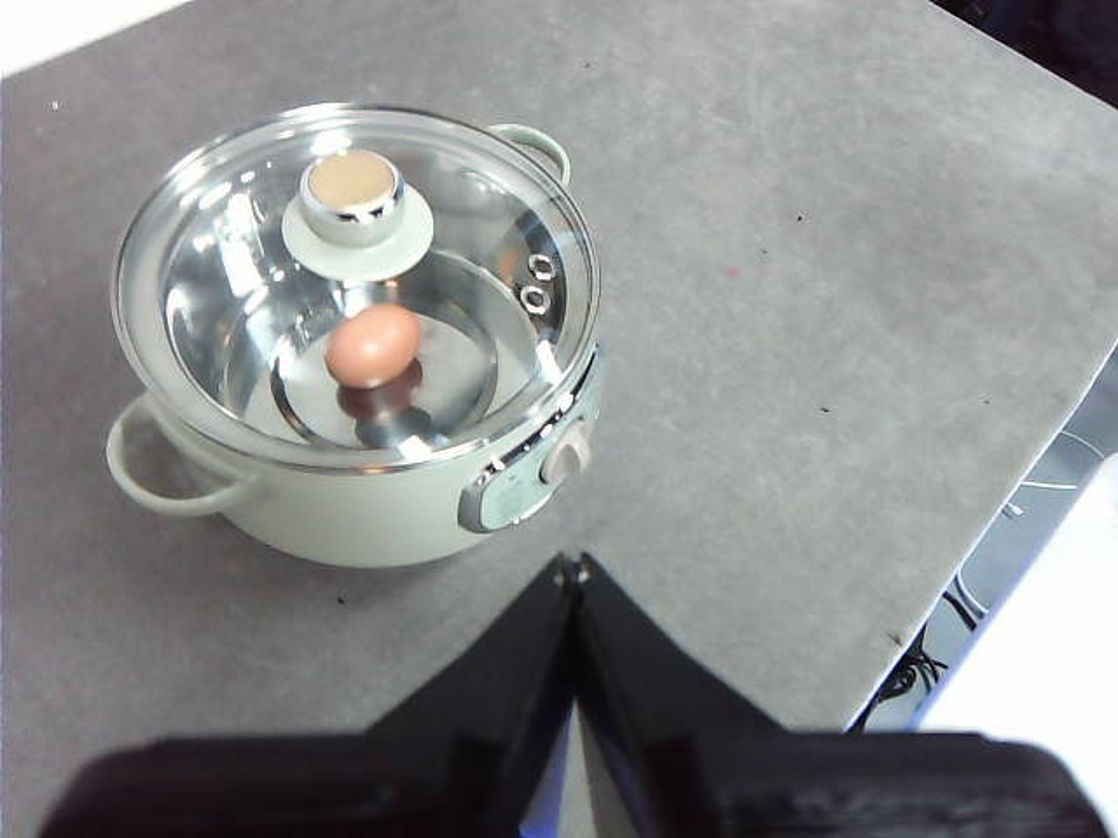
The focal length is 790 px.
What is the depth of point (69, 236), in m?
0.573
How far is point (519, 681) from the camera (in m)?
0.088
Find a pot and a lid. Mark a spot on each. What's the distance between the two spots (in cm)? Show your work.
Pot: pixel (376, 515), depth ≈ 38.7 cm
Lid: pixel (227, 297), depth ≈ 44.0 cm
Difference in the image plane ≈ 14.8 cm
Depth difference = 44.0 - 38.7 = 5.3 cm
Distance = √(difference in the image plane² + depth difference²) = √(14.8² + 5.3²) = 15.7 cm
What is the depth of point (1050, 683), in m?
0.478
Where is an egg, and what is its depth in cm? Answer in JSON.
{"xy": [372, 348], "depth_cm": 45.6}
